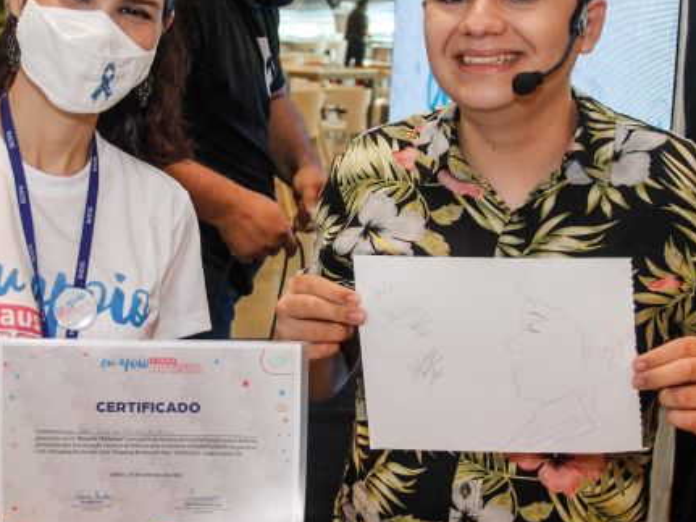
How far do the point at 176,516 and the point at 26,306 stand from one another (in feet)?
0.95

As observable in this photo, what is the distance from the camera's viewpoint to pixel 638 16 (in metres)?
2.83

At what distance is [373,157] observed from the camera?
1366 millimetres

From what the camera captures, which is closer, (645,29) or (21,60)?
(21,60)

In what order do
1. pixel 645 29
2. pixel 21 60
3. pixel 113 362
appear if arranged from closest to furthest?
pixel 113 362
pixel 21 60
pixel 645 29

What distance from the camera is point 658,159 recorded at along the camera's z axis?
1303 mm

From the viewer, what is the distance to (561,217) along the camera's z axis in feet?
4.21

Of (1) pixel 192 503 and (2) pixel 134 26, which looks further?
(2) pixel 134 26

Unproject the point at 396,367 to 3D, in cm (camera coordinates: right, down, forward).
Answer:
(5, 11, 122)

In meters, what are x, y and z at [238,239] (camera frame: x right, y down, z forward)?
(-0.22, -0.04, 2.32)

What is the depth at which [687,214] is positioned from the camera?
1.28 m

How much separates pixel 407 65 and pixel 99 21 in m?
3.80

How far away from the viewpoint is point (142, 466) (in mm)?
1168

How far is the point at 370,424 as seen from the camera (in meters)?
1.23

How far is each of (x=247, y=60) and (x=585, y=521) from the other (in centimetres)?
148

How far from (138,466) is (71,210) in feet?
1.14

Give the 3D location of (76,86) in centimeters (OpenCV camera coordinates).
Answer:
(-32, -21, 135)

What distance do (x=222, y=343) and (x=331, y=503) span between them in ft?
9.37

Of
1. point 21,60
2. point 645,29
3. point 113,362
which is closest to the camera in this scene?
point 113,362

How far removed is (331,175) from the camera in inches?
54.7

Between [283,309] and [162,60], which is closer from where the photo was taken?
[283,309]

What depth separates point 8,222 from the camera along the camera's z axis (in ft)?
4.23

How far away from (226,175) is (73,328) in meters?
1.30
